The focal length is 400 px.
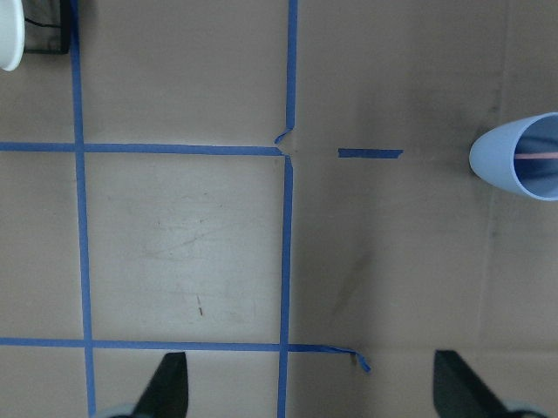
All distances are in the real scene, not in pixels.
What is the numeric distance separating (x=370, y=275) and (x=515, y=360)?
0.216 m

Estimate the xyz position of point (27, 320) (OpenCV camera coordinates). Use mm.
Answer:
(-313, 138, 493)

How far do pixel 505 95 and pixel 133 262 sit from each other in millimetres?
471

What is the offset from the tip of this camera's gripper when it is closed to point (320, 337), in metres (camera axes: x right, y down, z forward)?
(0.034, 0.101, 0.336)

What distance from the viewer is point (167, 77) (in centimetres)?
45.1

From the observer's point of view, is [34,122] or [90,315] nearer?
[34,122]

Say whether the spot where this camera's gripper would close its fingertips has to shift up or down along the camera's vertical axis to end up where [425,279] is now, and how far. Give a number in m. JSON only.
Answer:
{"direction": "down", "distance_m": 0.028}

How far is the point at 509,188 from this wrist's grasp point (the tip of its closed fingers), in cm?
31.5

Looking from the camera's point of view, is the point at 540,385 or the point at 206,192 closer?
the point at 206,192

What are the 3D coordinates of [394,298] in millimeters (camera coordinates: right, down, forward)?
(135, 109, 489)

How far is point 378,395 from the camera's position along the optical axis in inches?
20.00

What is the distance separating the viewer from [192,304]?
0.490m

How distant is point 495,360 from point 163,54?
540 mm

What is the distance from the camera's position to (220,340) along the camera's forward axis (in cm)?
49.7

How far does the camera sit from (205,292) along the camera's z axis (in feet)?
1.600

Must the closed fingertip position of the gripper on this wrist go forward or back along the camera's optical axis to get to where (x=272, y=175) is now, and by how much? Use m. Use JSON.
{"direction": "forward", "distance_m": 0.307}

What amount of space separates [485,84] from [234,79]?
0.925 ft

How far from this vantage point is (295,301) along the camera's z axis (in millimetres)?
490

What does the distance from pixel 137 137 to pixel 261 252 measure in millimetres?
196

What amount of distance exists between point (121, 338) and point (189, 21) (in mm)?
382

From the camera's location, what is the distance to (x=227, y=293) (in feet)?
1.601

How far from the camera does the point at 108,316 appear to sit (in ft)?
1.616

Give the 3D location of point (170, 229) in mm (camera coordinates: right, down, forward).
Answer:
(-133, 25, 476)

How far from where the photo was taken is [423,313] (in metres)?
0.492

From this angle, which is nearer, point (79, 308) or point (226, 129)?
point (226, 129)
